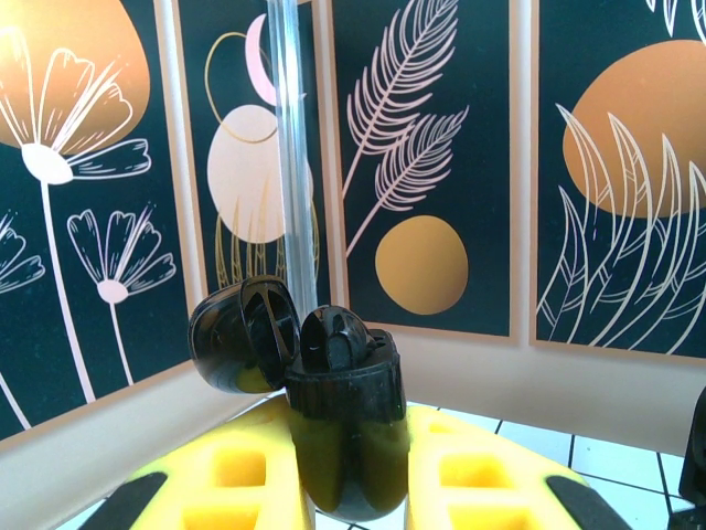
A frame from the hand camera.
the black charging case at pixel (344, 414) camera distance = 7 centimeters
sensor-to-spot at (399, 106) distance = 76 centimeters
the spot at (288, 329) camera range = 9 centimeters
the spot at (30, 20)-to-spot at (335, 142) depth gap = 35 centimeters
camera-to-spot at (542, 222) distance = 67 centimeters
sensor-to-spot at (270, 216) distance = 84 centimeters
